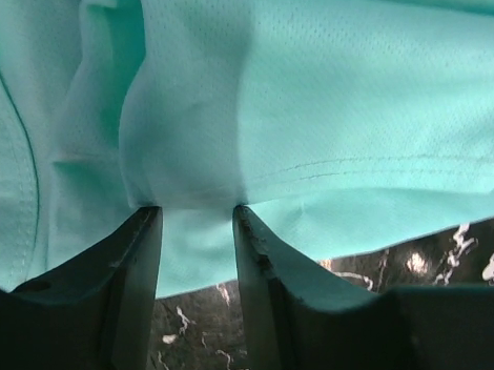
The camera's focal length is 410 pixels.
1. Give me the fingertip distance to the cloth near 318,66. (in cm) Just the number.
6.6
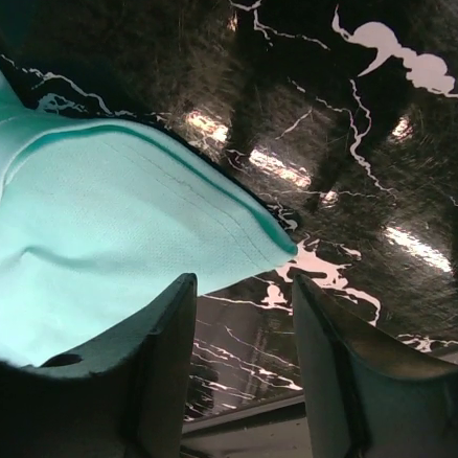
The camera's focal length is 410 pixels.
2. Give me the fingertip distance to the cloth near 53,222. (in cm) Just the number.
9.1
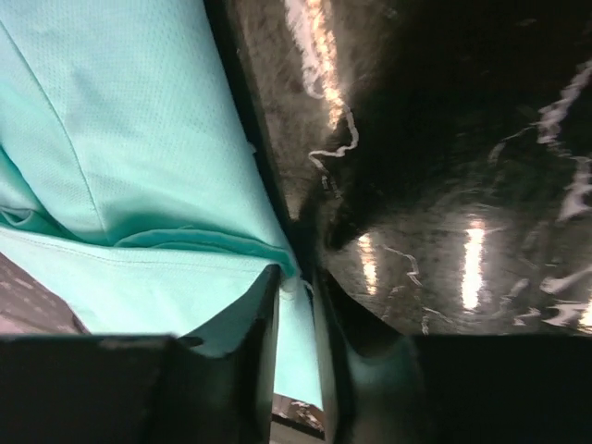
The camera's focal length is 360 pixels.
3. Give me the fingertip distance to the cloth near 136,212. (in cm) Just the number.
7.8
